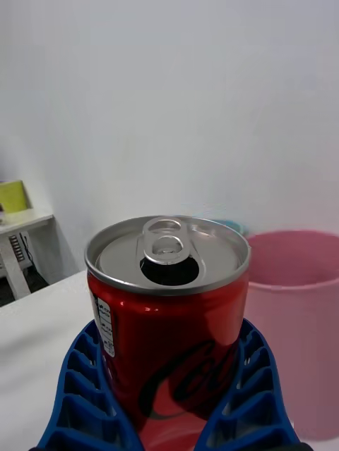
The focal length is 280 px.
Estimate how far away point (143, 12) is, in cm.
52.3
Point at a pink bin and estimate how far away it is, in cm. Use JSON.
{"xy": [300, 311], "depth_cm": 28.0}
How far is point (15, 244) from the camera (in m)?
3.166
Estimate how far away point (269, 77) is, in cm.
37.8
